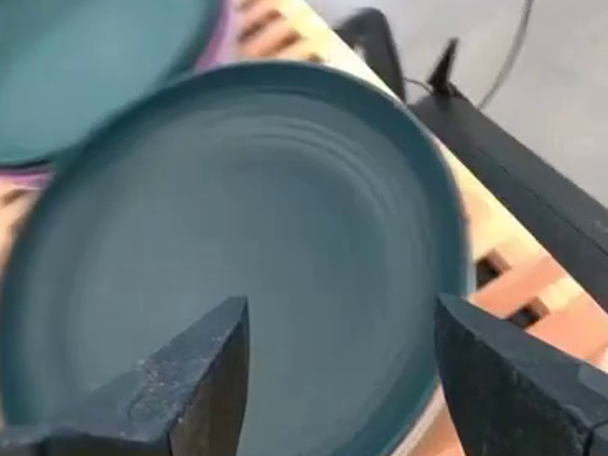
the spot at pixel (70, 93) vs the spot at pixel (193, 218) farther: spot at pixel (70, 93)
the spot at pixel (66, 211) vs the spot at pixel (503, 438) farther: spot at pixel (66, 211)
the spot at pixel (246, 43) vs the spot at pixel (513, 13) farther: spot at pixel (513, 13)
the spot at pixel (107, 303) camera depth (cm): 23.4
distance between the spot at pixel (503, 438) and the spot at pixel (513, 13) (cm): 169.1
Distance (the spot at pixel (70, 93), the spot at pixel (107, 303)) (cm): 13.8
